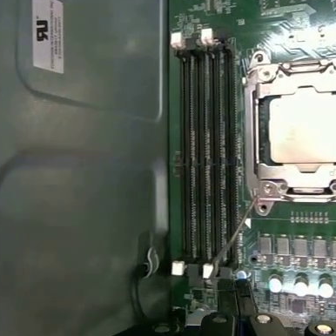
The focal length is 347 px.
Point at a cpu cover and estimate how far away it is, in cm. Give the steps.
Pixel: (308, 79)
Edge pixels: (309, 61), (312, 202)
Apparent size = √((312 - 309)² + (202 - 61)²) = 141 px
Real size ≈ 8.3 cm
Distance = focal length × real size / apparent size = 347 × 8.3 / 141 = 20.4 cm
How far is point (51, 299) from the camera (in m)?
0.14
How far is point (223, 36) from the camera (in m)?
0.21
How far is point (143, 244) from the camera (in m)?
0.21
